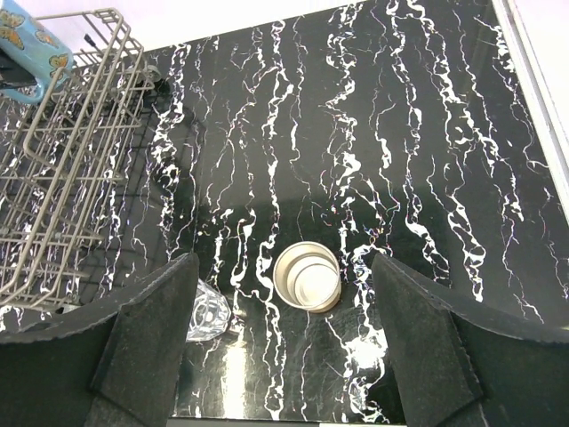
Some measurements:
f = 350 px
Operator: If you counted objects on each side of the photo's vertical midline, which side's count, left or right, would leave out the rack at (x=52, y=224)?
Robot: right
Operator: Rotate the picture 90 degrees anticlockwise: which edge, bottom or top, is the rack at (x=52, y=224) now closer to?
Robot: bottom
